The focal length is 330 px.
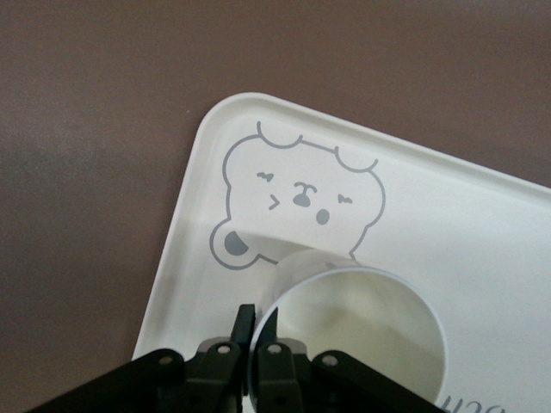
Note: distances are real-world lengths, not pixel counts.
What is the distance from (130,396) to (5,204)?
15.9 cm

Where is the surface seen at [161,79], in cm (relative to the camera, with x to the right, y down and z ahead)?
(-6.9, -7.7, 19.6)

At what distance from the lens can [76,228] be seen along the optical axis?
0.639ft

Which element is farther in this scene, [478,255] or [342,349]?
[478,255]

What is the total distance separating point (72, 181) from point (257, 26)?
0.472 feet

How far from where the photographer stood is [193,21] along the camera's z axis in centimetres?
19.7

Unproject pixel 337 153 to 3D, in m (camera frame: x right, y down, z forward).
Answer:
(0.036, -0.035, 0.203)

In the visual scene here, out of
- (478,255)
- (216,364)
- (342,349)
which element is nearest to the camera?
(216,364)

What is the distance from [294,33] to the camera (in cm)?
20.3

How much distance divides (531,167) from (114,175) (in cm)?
26.7

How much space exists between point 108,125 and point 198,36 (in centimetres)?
7.5

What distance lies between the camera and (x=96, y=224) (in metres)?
0.20

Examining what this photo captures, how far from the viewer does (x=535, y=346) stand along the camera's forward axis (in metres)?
0.22

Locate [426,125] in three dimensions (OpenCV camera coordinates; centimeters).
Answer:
(9.5, -5.4, 21.2)

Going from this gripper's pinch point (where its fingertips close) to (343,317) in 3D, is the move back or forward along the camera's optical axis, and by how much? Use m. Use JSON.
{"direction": "forward", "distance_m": 0.035}

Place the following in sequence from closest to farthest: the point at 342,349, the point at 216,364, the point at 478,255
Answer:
the point at 216,364 → the point at 342,349 → the point at 478,255

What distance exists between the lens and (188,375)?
0.10 metres

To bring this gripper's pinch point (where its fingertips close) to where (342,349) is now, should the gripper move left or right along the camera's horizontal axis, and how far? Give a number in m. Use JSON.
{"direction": "right", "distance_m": 0.047}

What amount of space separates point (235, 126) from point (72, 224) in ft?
0.37

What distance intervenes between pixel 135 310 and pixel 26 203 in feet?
0.29

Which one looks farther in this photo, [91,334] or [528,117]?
[528,117]

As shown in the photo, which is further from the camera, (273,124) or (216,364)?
(273,124)

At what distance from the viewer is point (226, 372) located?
0.10 m

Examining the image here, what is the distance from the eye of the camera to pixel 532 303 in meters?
0.22

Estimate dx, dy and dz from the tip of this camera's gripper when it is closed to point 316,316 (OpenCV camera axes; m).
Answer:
(0.033, 0.002, 0.038)

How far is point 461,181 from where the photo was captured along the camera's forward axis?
0.21m

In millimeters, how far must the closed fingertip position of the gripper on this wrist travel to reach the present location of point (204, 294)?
50
